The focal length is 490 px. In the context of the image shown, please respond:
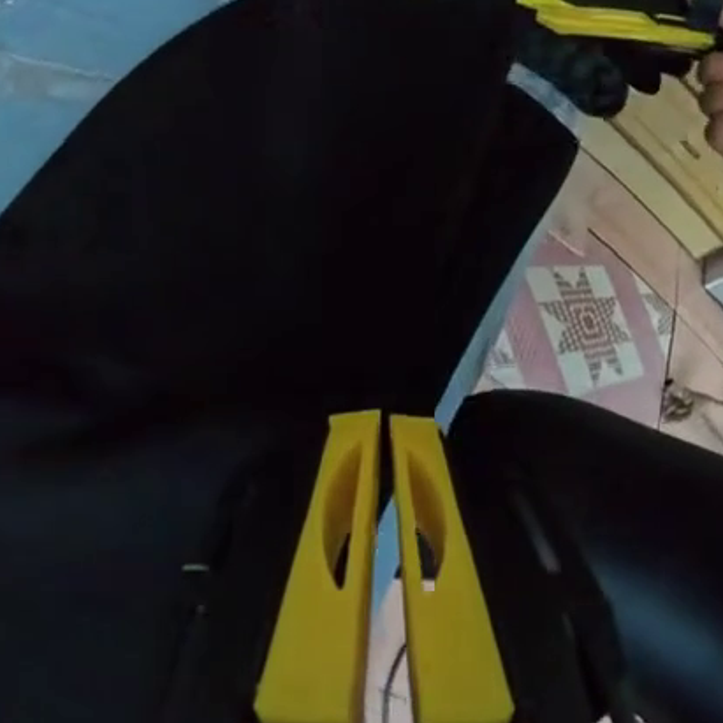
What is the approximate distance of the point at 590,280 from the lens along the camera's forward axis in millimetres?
1597

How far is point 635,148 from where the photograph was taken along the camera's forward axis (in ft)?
5.73

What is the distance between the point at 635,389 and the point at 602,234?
60.2 centimetres

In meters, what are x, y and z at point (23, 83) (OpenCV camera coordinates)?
(-0.294, -0.254, 0.347)

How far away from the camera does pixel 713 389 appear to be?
1.75 meters

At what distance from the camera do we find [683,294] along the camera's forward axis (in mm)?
1844

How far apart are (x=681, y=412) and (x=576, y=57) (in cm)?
150.7

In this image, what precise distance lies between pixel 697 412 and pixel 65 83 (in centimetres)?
206.7

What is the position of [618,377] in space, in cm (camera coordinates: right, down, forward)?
(83.8, 3.2, 149.8)

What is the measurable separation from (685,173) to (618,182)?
0.943ft

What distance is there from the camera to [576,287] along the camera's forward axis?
1.55m

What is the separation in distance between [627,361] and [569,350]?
0.947 feet

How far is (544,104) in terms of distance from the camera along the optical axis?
562 millimetres

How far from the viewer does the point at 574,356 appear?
1.44 metres

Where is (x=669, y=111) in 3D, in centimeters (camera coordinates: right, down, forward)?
(114.4, -100.0, 157.2)

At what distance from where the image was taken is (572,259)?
159.4 centimetres

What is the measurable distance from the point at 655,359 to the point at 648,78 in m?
1.32

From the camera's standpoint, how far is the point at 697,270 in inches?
77.17
